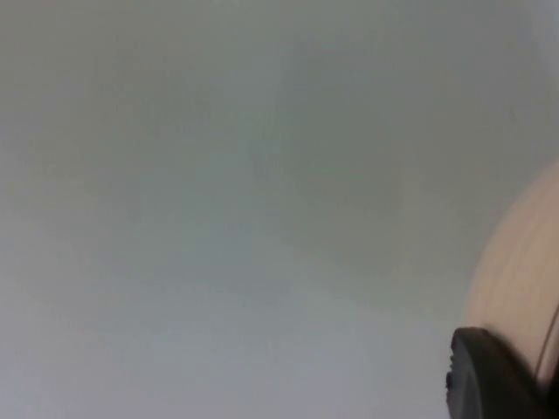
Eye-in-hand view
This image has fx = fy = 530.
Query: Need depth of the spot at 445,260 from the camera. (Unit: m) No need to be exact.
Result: Close to 0.23 m.
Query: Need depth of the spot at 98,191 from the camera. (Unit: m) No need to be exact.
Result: Close to 0.19 m.
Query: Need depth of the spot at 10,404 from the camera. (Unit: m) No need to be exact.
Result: Close to 0.20 m.
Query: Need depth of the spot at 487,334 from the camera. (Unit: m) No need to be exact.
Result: Close to 0.12 m.
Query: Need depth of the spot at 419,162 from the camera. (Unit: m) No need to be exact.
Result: Close to 0.22 m.
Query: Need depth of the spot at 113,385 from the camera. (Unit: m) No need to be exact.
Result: Close to 0.21 m.
